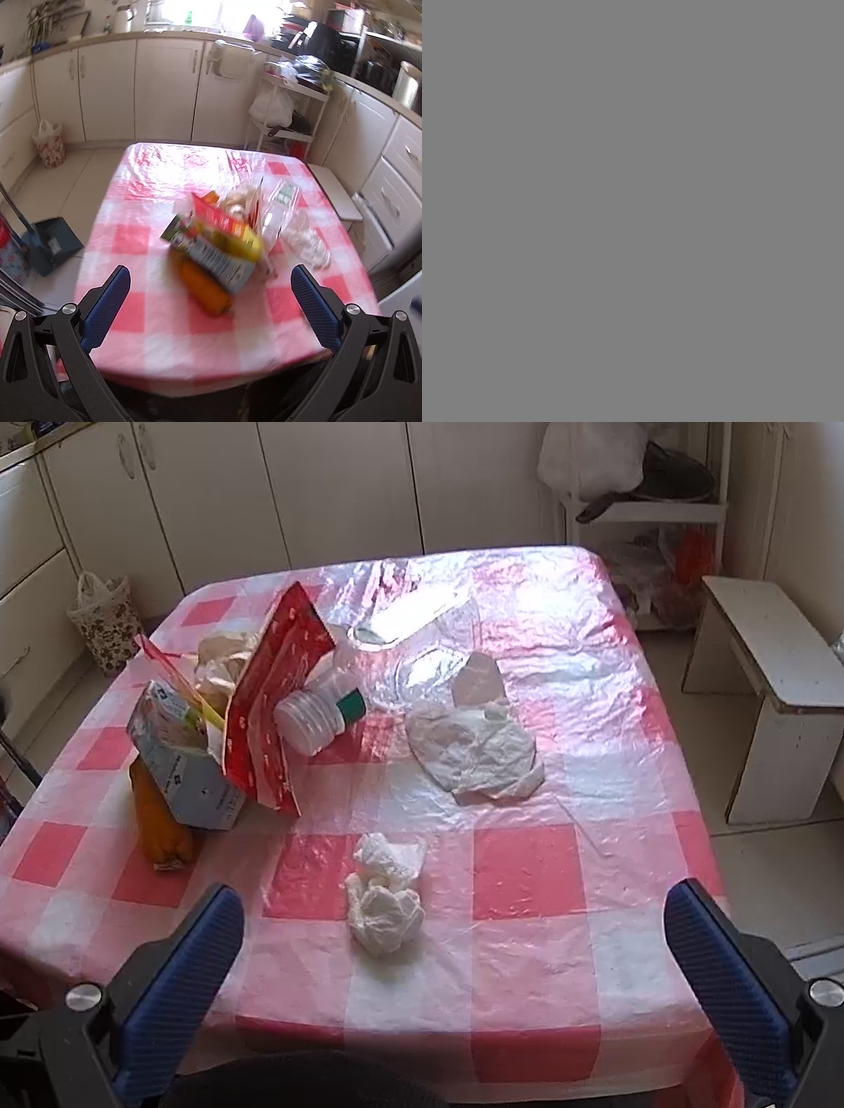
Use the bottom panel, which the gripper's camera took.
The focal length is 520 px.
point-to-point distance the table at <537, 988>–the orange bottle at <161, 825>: 22.6 cm
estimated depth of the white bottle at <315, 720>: 30.6 cm
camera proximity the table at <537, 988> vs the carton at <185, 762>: the table
